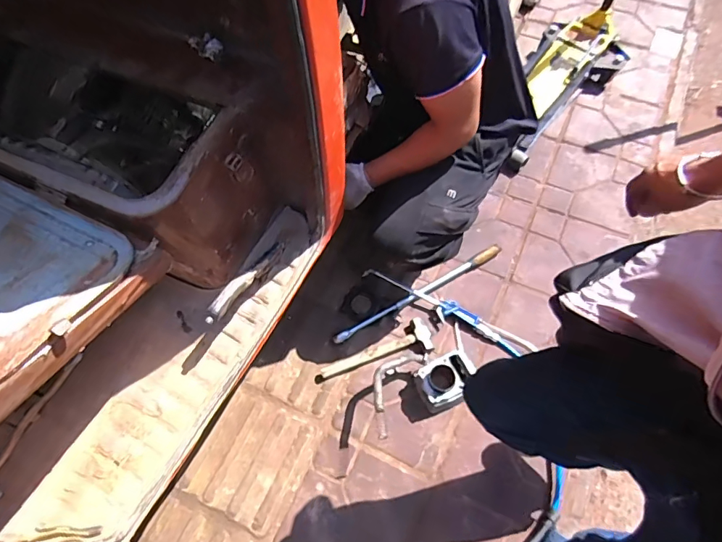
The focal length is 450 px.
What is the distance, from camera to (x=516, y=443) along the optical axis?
0.700 m

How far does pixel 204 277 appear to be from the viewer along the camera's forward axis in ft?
2.945

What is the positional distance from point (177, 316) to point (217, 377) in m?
0.153

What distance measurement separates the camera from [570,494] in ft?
3.706

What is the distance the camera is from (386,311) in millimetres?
1336

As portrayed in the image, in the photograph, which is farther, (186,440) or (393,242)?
(393,242)

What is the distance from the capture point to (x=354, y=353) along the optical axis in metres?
1.303

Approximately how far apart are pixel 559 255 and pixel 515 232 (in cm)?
15.4

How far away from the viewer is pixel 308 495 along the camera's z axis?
114.3 centimetres

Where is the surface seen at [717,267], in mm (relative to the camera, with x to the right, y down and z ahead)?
(316, -3, 403)

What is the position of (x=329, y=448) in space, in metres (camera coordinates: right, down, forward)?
(-0.083, 0.466, 1.189)

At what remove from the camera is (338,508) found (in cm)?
112.7

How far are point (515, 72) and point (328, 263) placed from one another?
69.2cm

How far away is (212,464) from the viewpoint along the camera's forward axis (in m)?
1.195

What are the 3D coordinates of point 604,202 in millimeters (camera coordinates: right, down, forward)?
(807, -227, 1503)

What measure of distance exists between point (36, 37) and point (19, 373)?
679 millimetres

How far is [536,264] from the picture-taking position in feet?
4.588

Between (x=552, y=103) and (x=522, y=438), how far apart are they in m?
1.369

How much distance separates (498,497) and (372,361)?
45.8 centimetres

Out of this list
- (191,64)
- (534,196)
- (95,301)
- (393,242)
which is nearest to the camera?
(95,301)

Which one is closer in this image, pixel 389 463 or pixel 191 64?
pixel 191 64

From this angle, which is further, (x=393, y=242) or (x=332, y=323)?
(x=332, y=323)

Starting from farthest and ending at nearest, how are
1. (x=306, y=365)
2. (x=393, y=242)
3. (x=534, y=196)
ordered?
1. (x=534, y=196)
2. (x=306, y=365)
3. (x=393, y=242)
